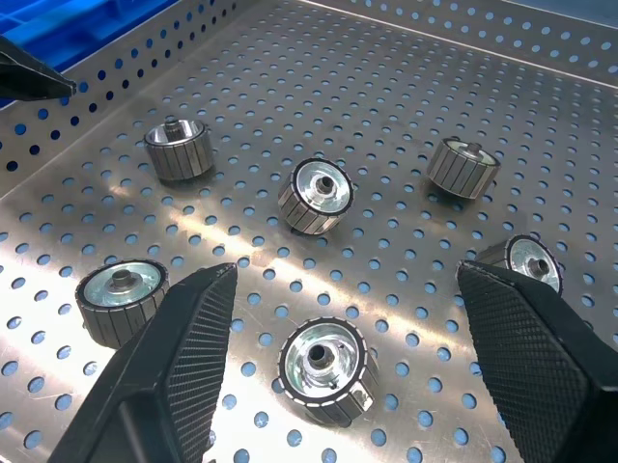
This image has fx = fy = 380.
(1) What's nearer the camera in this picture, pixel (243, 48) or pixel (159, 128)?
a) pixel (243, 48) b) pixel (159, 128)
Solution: b)
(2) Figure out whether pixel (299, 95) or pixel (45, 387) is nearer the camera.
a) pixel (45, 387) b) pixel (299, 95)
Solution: a)
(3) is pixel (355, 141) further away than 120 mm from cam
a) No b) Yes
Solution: b)
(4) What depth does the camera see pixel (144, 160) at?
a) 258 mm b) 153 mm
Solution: a)
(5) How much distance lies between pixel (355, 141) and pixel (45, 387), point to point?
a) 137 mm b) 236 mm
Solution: b)
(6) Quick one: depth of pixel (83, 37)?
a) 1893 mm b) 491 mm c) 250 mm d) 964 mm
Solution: c)
